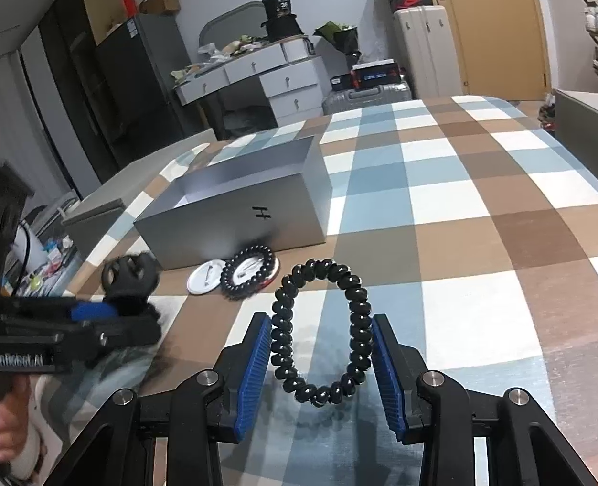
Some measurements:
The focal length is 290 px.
The z-distance from the camera to the spot at pixel 146,394 is 0.170 metres.
The z-distance from the camera to the spot at pixel 481,318 is 0.137 metres.
The z-distance from the camera to the spot at pixel 125,339 is 0.141 metres.
The z-distance from the camera to the spot at pixel 74,224 is 0.637 metres.
The z-distance from the camera to the spot at pixel 325,466 is 0.106 metres.
The z-distance from the camera to the spot at pixel 553,231 is 0.159 metres.
Measured in 3D, the distance from the spot at pixel 481,318 to the spot at pixel 74,224 is 0.883 metres.
The camera is separated from the spot at pixel 456,160 by 0.283 metres.
